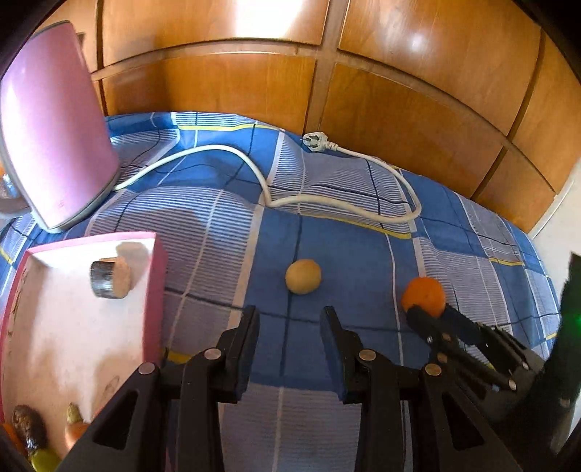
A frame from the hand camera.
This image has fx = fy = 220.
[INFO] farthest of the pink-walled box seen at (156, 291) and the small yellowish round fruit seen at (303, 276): The small yellowish round fruit.
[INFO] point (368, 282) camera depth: 18.4 cm.
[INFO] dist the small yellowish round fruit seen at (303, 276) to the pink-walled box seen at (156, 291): 10.4 cm.
